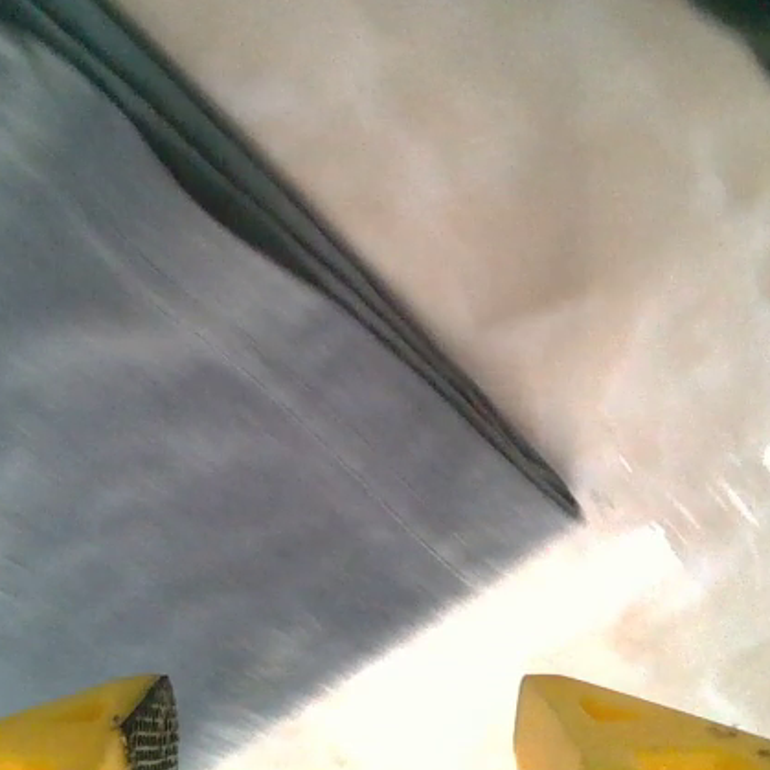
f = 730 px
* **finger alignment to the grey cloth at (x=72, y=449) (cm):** 6 to the left; 0 up
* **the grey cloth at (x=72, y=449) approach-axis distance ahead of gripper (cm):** 7
